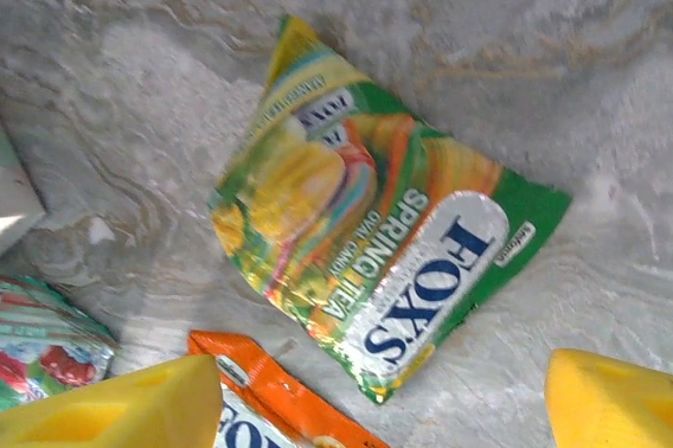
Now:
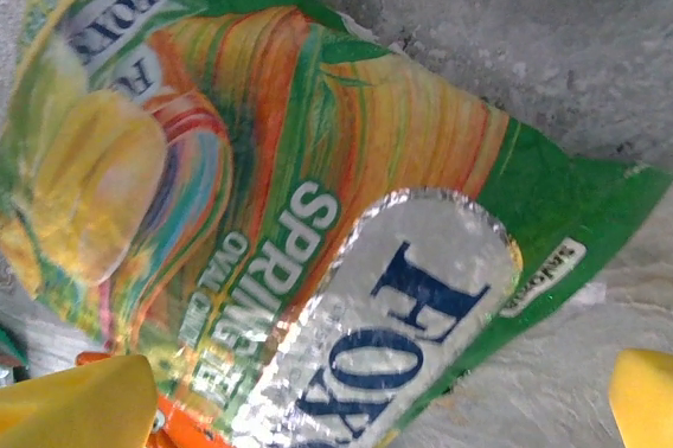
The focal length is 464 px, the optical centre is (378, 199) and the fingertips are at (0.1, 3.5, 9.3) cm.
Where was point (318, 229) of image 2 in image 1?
[416, 209]
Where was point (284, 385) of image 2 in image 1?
[386, 296]
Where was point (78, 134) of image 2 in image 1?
[295, 161]
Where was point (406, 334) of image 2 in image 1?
[454, 264]
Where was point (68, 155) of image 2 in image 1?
[285, 171]
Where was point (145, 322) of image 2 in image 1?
[309, 264]
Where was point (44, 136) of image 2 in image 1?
[270, 162]
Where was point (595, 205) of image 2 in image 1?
[538, 205]
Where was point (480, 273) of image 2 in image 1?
[490, 231]
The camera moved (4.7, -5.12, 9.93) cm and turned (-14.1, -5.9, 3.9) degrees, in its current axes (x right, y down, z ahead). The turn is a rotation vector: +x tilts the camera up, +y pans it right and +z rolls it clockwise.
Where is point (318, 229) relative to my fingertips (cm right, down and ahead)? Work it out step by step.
Match in image 1: (416, 209)
Lens distortion: small
Without the rotation = (416, 209) rotated by (14.1, 5.9, -3.9) degrees = (463, 88)
Shift in x = 463 - 318 = 145 px
Pixels from centre = 463 - 378 = 85 px
Depth = (focal length · move right - pixels from centre · move ahead) / shift = (464 · 4.7 - 85 · 9.93) / 145 = (2180.8 - 844.05) / 145 = 1336.75 / 145 = 9.2 cm
Right of the camera = (x - centre x) · depth / focal length = (318 - 378) · 9.2 / 464 = -1.2 cm
Down from the camera = (y - centre y) · depth / focal length = (229 - 199) · 9.2 / 464 = 0.6 cm
Offset = (right, down, depth) - fingertips = (-1.2, 0.6, 9.2) - (0.1, 3.5, 9.3) = (-1.3, -2.9, -0.1) cm
Would the fingertips close on that exact spot? no
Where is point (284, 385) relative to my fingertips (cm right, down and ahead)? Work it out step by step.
Match in image 1: (386, 296)
Lens distortion: small
Without the rotation = (386, 296) rotated by (14.1, 5.9, -3.9) degrees = (436, 178)
Shift in y = 178 - 385 = -207 px
Pixels from centre = 178 - 199 = -21 px
Depth = (focal length · move down - pixels from centre · move ahead) / shift = (464 · (-5.12) - (-21) · 9.93) / (-207) = (-2375.68 - (-208.53)) / (-207) = -2167.15 / (-207) = 10.5 cm
Right of the camera = (x - centre x) · depth / focal length = (284 - 378) · 10.5 / 464 = -2.1 cm
Down from the camera = (y - centre y) · depth / focal length = (385 - 199) · 10.5 / 464 = 4.2 cm
Offset = (right, down, depth) - fingertips = (-2.1, 4.2, 10.5) - (0.1, 3.5, 9.3) = (-2.2, 0.7, 1.2) cm
Would the fingertips close on that exact spot? maybe
